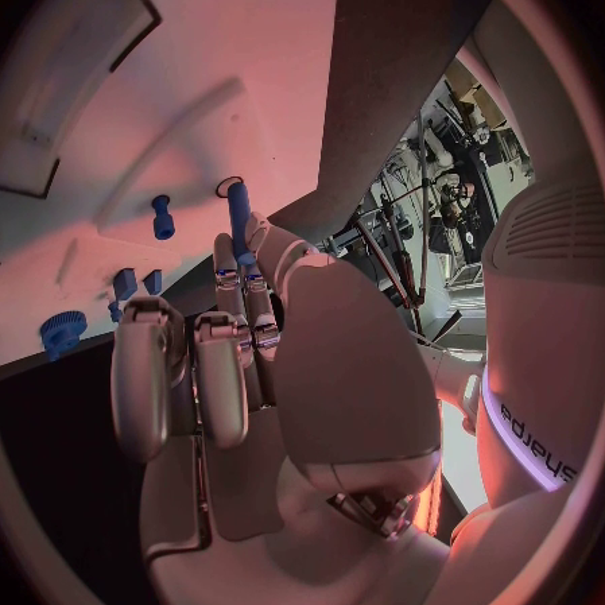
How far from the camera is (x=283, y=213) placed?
0.25 m

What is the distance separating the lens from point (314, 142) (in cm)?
13.2

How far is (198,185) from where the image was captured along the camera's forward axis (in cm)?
9.9

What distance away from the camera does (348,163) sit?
20.0 centimetres

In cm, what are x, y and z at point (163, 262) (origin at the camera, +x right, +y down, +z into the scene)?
(-14.4, -3.3, 15.4)

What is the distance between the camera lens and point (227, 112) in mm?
66

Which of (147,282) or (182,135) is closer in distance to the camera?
(182,135)

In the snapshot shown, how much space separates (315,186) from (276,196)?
0.203 ft

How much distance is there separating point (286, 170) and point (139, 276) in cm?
16.9

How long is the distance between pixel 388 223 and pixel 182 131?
739mm

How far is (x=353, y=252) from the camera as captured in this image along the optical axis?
1.52m

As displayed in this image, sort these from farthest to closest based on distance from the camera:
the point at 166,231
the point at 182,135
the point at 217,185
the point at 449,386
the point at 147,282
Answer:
the point at 449,386, the point at 147,282, the point at 217,185, the point at 166,231, the point at 182,135

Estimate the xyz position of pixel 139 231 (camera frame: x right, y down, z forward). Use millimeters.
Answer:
(-117, -41, 94)

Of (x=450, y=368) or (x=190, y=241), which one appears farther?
(x=450, y=368)

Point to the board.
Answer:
(179, 85)

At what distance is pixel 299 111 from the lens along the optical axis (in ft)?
0.31

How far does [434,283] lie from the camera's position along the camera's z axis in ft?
9.01

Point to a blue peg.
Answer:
[239,217]

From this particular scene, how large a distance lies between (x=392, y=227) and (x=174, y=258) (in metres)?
0.69
